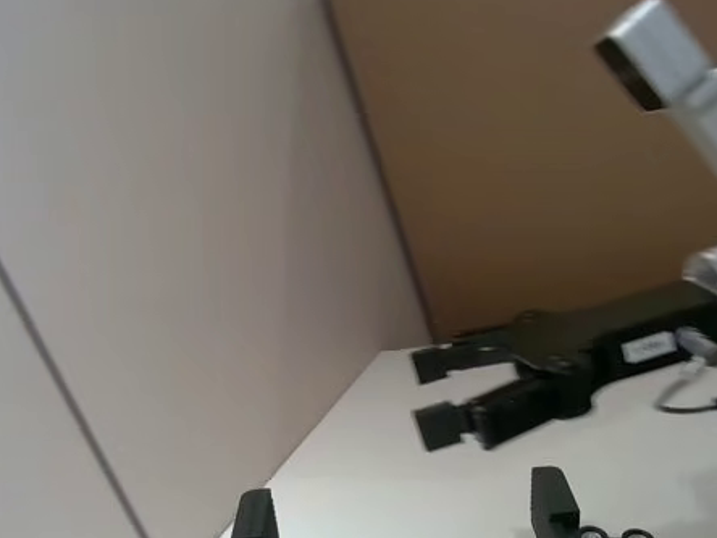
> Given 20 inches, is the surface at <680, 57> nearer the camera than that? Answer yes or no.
Yes
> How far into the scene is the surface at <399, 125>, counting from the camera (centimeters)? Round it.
87
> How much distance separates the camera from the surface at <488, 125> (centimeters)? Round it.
81
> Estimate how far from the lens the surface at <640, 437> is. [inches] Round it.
21
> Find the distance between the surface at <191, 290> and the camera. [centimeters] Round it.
61
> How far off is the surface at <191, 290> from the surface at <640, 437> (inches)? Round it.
17
